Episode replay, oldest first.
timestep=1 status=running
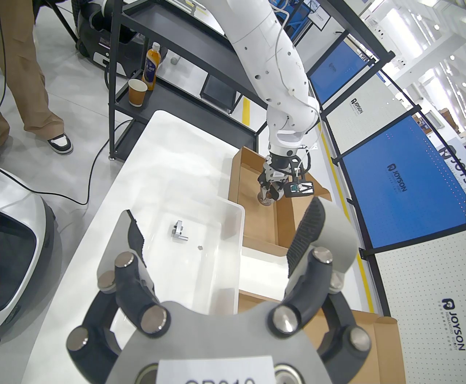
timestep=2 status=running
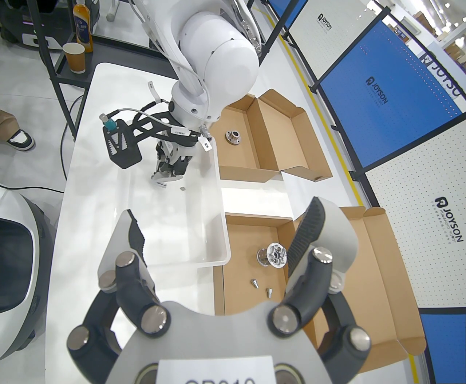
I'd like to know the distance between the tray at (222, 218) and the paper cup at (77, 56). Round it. 71 centimetres
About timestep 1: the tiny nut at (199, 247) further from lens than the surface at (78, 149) nope
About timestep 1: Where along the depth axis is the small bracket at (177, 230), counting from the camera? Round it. 40 centimetres
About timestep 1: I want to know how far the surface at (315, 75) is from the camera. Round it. 267 centimetres
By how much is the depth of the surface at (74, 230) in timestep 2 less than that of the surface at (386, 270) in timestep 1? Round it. 117 centimetres
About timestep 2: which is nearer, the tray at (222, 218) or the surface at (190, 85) the surface at (190, 85)
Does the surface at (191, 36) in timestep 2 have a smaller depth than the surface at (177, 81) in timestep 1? yep
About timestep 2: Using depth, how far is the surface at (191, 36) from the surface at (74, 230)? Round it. 37 centimetres
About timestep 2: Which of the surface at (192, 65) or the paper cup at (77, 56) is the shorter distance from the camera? the surface at (192, 65)
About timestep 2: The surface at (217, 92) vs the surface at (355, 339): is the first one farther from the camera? yep
